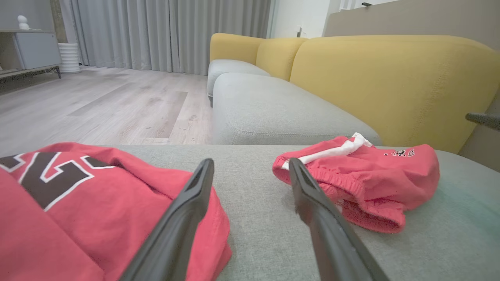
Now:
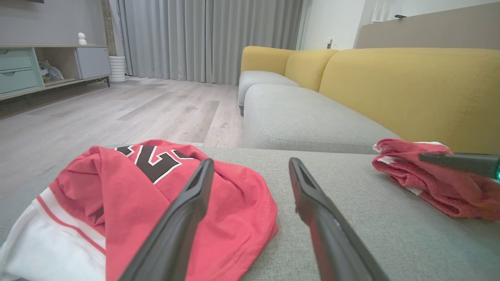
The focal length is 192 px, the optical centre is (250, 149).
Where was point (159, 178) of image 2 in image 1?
[54, 201]
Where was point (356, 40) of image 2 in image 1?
[324, 28]
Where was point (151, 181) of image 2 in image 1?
[41, 206]
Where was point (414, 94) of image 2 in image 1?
[381, 82]
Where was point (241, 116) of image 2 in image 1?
[210, 107]
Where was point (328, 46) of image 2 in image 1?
[297, 34]
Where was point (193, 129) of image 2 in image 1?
[158, 123]
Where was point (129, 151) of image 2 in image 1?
[17, 162]
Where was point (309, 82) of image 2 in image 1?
[279, 71]
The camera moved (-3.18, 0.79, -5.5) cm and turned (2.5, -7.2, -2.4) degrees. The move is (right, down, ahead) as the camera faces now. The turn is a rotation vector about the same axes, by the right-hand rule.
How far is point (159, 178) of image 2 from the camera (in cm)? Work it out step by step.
Match in image 1: (54, 201)
Lens distortion: too large to triangulate
Estimated depth ≈ 20.8 cm
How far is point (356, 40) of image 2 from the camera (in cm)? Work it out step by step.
Match in image 1: (324, 28)
Lens distortion: small
With the camera's turn undone = (324, 28) rotated by (-2.5, 7.2, 2.4) degrees = (356, 36)
Shift in y = 36 − 40 = -4 px, too small to triangulate
Estimated depth ≈ 162.5 cm
